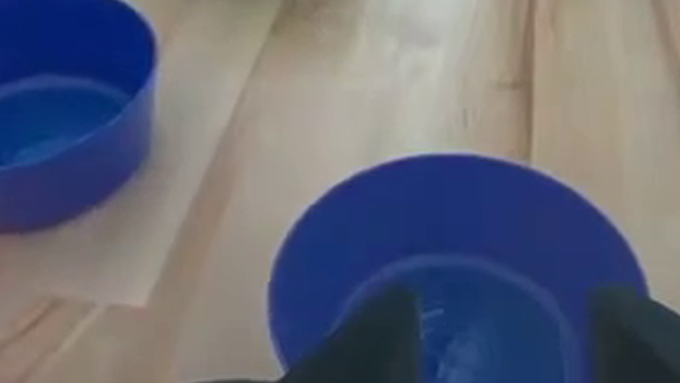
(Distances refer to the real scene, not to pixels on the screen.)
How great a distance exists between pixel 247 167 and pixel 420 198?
0.091 meters

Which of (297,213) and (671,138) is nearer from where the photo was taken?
(297,213)

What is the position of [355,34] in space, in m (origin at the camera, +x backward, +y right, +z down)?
(-0.411, 0.009, -0.081)

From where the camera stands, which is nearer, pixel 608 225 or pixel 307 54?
pixel 608 225

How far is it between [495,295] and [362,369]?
0.225 metres

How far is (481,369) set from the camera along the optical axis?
27.3 centimetres

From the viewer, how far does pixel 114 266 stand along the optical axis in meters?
0.314

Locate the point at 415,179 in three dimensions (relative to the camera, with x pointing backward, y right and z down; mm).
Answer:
(-285, 28, -4)

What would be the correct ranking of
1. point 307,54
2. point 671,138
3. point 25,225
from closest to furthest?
point 25,225
point 671,138
point 307,54

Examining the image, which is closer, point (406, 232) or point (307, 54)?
point (406, 232)

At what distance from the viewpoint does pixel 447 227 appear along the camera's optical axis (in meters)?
0.296

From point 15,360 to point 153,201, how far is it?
8.1cm

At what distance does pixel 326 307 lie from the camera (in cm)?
28.2

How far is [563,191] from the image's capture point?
271 mm

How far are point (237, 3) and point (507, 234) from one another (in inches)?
8.61

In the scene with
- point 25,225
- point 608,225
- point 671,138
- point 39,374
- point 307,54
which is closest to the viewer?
point 608,225

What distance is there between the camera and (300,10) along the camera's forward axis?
426 mm

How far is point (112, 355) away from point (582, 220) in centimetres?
17.1

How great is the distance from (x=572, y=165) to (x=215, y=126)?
0.162 metres

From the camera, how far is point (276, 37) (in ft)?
1.350

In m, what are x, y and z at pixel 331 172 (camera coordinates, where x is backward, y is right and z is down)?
(-0.344, -0.002, -0.008)

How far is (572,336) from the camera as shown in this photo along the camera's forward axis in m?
0.277

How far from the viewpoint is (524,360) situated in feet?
0.900
